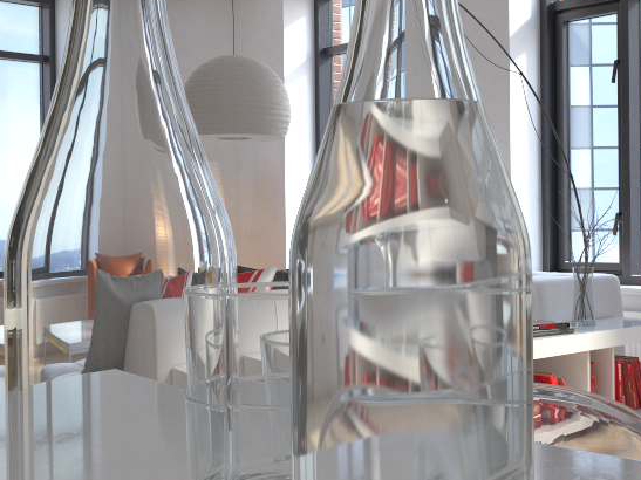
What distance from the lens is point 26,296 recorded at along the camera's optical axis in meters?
0.27

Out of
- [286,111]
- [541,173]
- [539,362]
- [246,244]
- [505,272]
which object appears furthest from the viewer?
[246,244]

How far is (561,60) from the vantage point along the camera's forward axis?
7.03 meters

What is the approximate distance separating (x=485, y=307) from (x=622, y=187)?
6.65 m

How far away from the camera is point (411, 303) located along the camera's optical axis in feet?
0.81

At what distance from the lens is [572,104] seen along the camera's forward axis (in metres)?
7.03

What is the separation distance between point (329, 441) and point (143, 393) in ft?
0.17

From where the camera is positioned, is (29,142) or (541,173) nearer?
(541,173)

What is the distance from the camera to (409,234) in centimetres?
25

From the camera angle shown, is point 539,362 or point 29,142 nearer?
point 539,362

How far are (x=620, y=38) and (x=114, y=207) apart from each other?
22.2ft

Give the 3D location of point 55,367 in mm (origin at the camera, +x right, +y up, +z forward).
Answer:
(-68, -33, 269)

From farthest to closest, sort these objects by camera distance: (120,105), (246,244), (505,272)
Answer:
(246,244), (120,105), (505,272)

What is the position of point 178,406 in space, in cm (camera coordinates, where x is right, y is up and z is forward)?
(-4, -4, 27)

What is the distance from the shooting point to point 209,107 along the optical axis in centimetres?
517

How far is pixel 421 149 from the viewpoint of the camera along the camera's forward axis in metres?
0.25

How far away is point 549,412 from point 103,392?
2.41 ft

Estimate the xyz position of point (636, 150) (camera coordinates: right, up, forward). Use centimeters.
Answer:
(203, 57, 663)

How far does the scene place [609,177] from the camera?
6828mm

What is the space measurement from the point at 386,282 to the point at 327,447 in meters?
0.04

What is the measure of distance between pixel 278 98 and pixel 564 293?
174 centimetres

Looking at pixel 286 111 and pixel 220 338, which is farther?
pixel 286 111

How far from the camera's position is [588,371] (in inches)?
187
